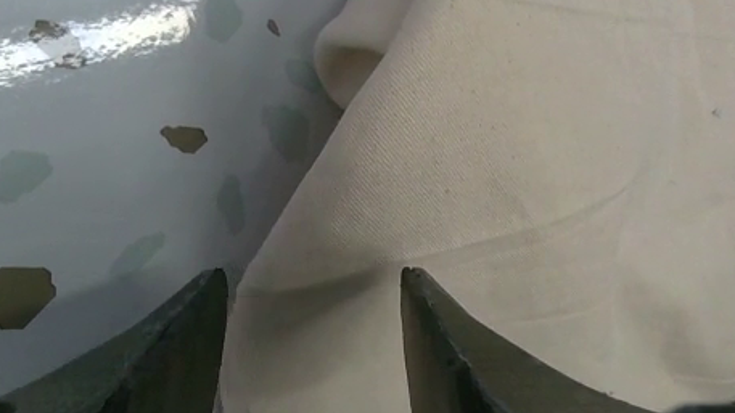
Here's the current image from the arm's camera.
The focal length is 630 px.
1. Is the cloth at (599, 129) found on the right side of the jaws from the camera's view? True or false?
true
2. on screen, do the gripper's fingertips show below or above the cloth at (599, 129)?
below
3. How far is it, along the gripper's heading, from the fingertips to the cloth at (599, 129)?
about 4.9 cm
